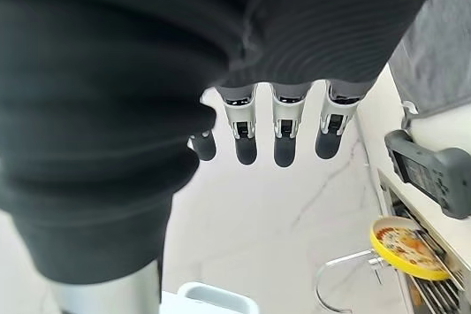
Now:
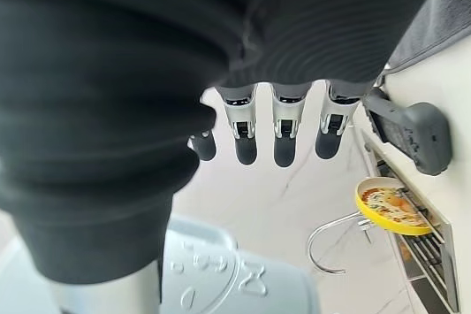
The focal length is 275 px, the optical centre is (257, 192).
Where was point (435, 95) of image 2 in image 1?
[467, 141]
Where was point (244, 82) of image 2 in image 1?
on the gripper
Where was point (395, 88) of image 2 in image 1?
[422, 132]
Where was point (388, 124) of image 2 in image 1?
[413, 165]
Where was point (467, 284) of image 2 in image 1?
out of view
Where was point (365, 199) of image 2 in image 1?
[380, 238]
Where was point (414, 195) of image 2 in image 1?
[431, 237]
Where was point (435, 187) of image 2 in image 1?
[458, 231]
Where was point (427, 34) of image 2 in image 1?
[463, 84]
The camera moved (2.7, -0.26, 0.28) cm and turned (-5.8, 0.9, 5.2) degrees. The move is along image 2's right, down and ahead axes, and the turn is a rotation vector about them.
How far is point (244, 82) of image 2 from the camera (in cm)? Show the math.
Same point in image 1: it moves with the camera, so can't triangulate
Depth ≈ 7.7 cm
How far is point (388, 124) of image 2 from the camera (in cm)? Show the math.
Same point in image 1: (413, 165)
Lens distortion: small
With the camera's turn undone = (413, 165) rotated by (5.8, -0.9, -5.2) degrees = (406, 123)
Parallax in x = 406 - 388 = 18 px
Pixels from centre = 406 - 257 = 149 px
Depth = (focal length × move right - pixels from centre × move ahead) / parallax = (275 × 2.7 - 149 × 0.28) / 18 = (742.5 - 41.72) / 18 = 700.78 / 18 = 38.9 cm
